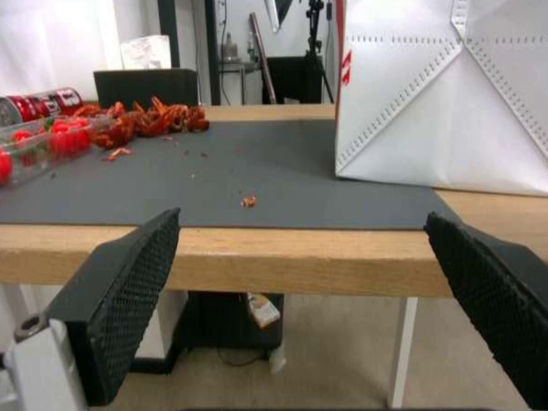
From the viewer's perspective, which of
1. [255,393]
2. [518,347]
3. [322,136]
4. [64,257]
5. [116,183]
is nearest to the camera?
[518,347]

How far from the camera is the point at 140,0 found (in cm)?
91.0

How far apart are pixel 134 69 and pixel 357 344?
1.090 m

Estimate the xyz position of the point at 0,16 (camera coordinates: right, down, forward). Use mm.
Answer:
(-749, -389, 815)

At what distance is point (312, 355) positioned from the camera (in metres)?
1.187

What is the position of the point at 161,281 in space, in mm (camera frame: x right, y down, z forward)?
(-39, 20, 103)

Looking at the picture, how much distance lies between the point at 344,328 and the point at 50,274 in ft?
4.076

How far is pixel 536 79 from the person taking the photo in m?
0.229

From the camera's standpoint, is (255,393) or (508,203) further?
(255,393)

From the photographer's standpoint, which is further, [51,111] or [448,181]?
[51,111]

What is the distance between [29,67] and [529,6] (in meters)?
1.101

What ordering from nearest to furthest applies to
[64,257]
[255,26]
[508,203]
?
1. [64,257]
2. [508,203]
3. [255,26]

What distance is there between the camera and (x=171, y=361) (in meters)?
1.157

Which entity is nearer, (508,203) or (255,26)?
(508,203)

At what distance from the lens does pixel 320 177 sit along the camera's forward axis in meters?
0.301

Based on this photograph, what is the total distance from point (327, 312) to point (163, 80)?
1034 mm

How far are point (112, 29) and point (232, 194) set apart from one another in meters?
0.744

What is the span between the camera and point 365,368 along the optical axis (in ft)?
3.700

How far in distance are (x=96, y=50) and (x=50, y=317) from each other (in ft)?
2.910

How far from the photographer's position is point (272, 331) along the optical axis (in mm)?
1209

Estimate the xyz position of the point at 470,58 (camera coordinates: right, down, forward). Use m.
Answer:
(0.162, -0.091, 0.241)

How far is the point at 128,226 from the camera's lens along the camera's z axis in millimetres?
231

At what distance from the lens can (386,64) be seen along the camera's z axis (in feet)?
0.841
